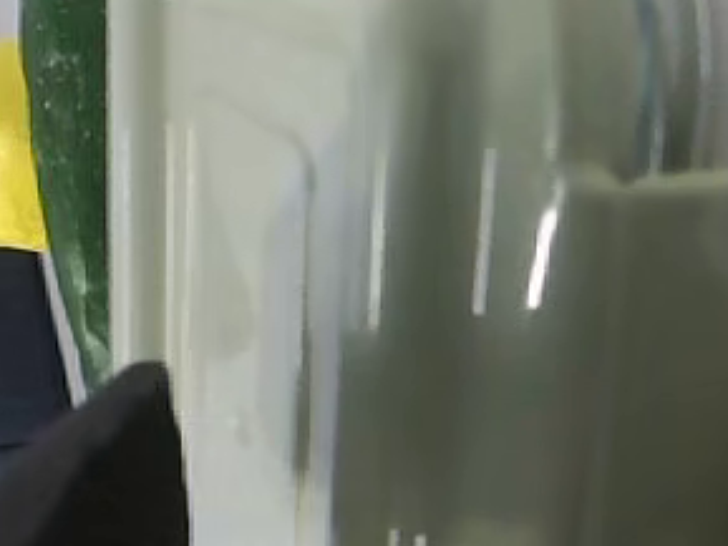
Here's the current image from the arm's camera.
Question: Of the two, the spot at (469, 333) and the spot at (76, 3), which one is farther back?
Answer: The spot at (76, 3).

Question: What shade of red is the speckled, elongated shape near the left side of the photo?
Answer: The speckled, elongated shape is not red; it is dark green.

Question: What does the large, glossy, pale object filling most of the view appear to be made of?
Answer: It appears to be made of smooth plastic.

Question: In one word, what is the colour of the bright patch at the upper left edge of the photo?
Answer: Yellow

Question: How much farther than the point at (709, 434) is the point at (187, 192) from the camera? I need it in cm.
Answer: ~4.8 centimetres.

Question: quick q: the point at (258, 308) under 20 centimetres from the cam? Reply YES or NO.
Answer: YES.

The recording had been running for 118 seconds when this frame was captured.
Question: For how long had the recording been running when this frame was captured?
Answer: The recording had been running for 118 seconds.

